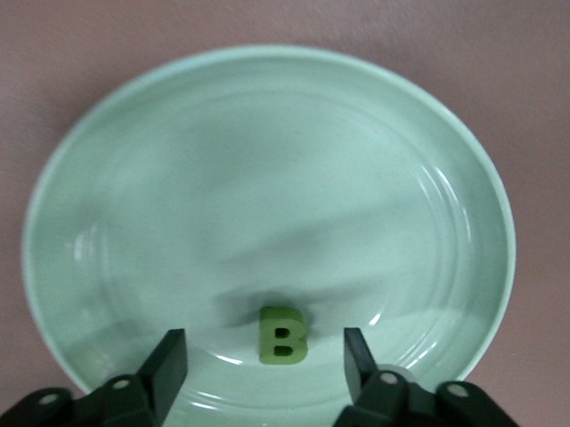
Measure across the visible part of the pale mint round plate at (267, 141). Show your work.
True size ≈ 18.5 cm
Edge pixels: (23, 236), (515, 236)
Apparent size = 515 - 23 = 492 px
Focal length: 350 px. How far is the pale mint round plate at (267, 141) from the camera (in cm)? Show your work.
Depth = focal length · true size / apparent size = 350 · 18.5 / 492 = 13.2 cm
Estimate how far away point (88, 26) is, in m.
0.123
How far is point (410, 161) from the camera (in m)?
0.140
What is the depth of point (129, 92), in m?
0.109
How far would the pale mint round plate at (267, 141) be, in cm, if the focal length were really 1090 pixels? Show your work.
Depth = focal length · true size / apparent size = 1090 · 18.5 / 492 = 41.0 cm
